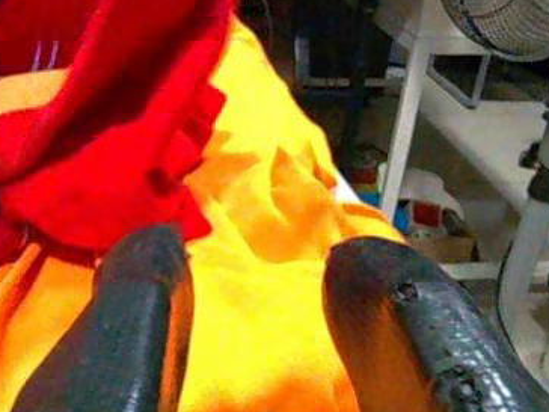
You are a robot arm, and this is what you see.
### Which of the two, the surface at x=230, y=122 or the surface at x=80, y=91, is further from the camera?
The surface at x=230, y=122.

### Report the point-to-point distance between the surface at x=214, y=201 and the surface at x=178, y=196.
Approximately 3 centimeters.

### Looking at this photo, what's the depth of the surface at x=86, y=142?
Approximately 21 centimeters.

### Depth comparison between the surface at x=528, y=382 and the surface at x=131, y=95: which is farther?
The surface at x=131, y=95.

### Estimate how far from the lens the surface at x=178, y=196 is.
Approximately 23 centimeters.

### Distance from camera to the surface at x=214, y=201: does it exceed 43 centimeters? Answer yes or no.
No.

